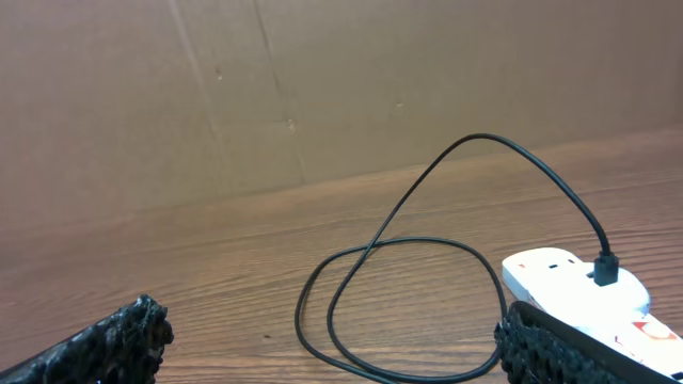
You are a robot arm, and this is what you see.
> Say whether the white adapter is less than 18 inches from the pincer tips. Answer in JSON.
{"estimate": true}
